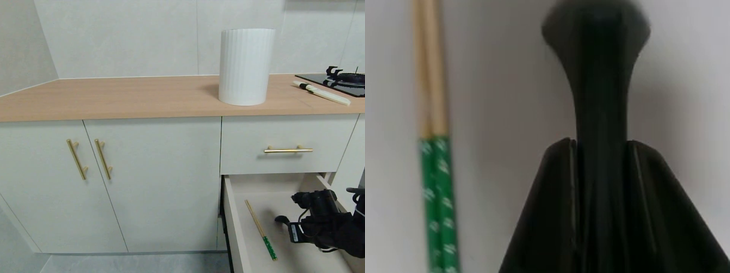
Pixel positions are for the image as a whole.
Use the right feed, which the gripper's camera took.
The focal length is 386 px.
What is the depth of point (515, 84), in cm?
20.3
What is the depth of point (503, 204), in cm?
20.8
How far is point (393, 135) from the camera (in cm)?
21.2
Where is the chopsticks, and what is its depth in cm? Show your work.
Pixel: (432, 129)
Opposite edges: (419, 120), (449, 118)
Apparent size = √((449 − 419)² + (120 − 118)²) = 30 px
Physical size ≈ 1.6 cm
Depth = focal length × physical size ÷ apparent size = 386 × 1.6 ÷ 30 = 20.6 cm
